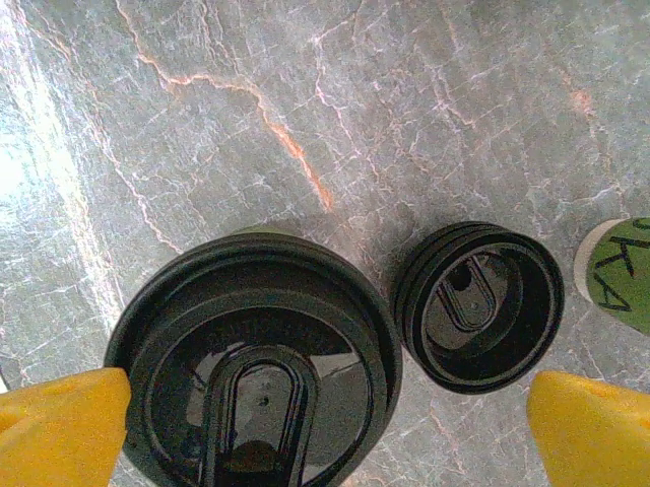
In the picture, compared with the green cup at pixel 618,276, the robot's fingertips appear lower.
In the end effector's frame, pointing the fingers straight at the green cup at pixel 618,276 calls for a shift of 165 millimetres right and 45 millimetres down.
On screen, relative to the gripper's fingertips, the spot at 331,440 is lower.
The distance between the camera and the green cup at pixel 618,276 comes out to 225 millimetres.
